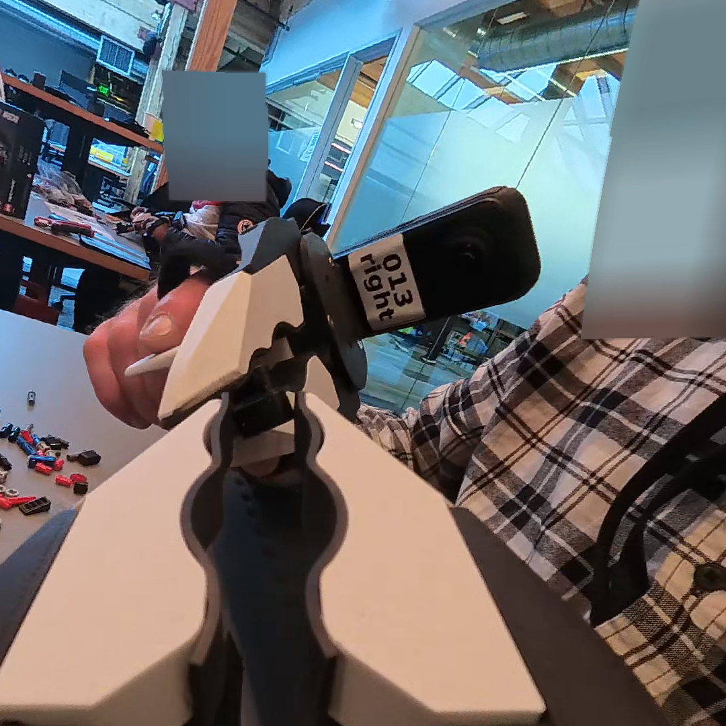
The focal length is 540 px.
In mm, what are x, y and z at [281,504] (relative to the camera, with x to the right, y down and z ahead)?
(-63, 109, 388)

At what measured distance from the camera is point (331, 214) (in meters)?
4.537

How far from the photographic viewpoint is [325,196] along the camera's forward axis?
5270mm

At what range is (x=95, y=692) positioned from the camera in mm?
54

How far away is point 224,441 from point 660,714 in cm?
8.8

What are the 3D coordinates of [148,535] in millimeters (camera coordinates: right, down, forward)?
(-35, 28, 80)

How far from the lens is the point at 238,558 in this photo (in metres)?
0.304

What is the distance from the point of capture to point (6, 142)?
1427 millimetres

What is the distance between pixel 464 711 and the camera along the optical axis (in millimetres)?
60

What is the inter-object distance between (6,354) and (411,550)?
0.514 m

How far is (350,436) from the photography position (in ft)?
0.375

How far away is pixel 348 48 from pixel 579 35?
2329 mm

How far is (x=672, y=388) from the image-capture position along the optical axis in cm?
32.0

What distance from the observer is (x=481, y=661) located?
67 mm

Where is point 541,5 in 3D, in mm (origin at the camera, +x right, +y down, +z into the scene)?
(928, -1941, 3723)
